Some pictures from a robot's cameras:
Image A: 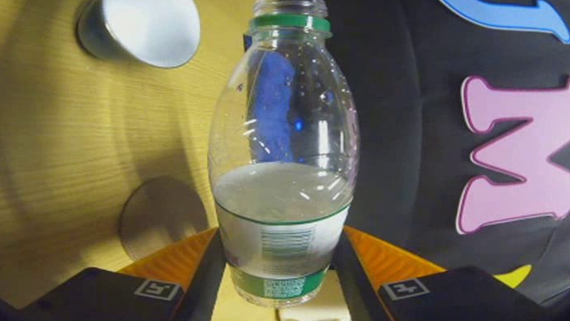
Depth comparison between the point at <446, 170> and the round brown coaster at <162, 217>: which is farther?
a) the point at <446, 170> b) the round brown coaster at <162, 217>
a)
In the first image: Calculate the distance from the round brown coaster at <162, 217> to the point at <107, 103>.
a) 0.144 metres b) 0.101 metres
b)
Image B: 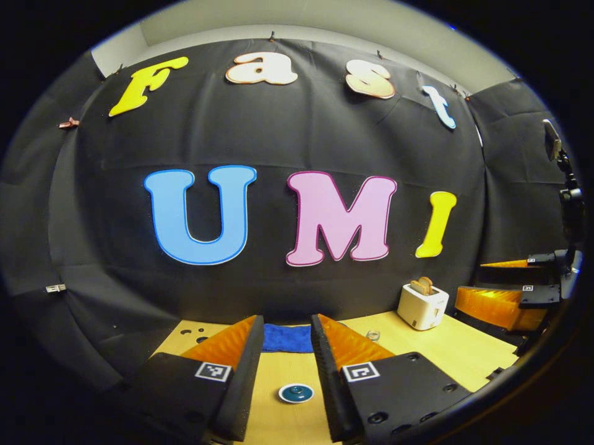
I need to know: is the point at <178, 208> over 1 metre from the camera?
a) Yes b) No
b)
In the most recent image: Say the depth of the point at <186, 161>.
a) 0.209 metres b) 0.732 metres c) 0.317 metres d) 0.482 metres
d)
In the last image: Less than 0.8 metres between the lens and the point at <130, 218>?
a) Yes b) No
a)
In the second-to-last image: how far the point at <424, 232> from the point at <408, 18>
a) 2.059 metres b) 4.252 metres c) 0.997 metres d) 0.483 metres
d)
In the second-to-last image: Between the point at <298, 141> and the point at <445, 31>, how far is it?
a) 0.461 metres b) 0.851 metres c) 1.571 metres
a)
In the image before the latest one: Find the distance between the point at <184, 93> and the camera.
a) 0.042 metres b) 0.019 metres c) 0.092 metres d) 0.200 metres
d)
